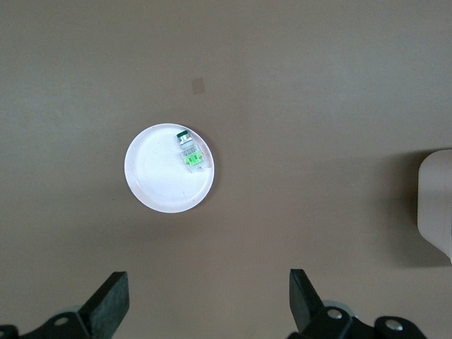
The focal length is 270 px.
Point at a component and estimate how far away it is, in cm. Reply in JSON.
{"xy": [188, 150], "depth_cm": 54.4}
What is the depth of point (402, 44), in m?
0.525
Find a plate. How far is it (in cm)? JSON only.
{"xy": [156, 185], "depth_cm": 58.0}
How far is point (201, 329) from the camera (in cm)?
63.0
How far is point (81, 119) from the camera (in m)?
0.565
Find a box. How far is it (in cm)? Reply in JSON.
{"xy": [435, 205], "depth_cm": 50.5}
